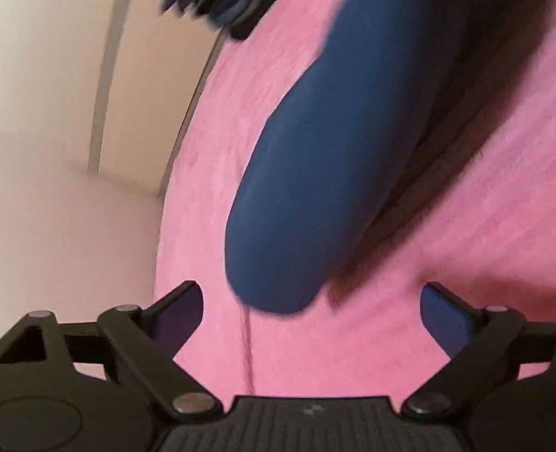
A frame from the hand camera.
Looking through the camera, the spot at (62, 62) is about 1117 mm away.
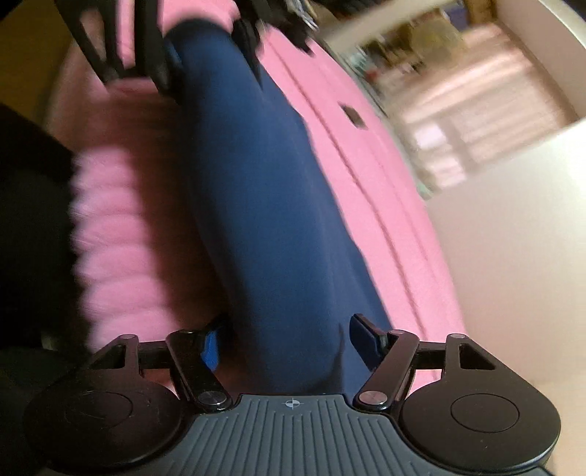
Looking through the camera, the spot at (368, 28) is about 1426 mm away.
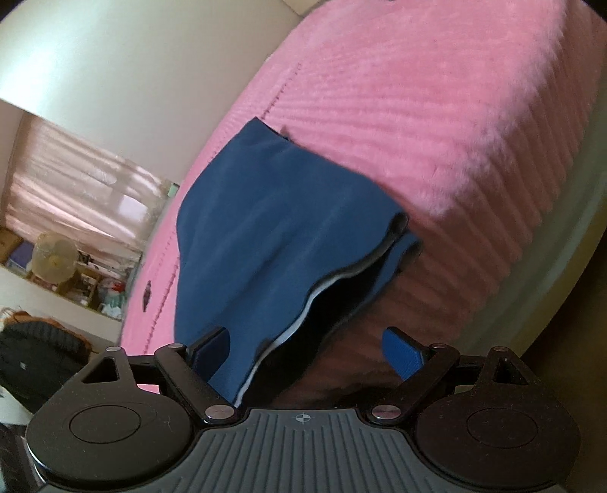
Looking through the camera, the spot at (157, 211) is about 1995 mm away.
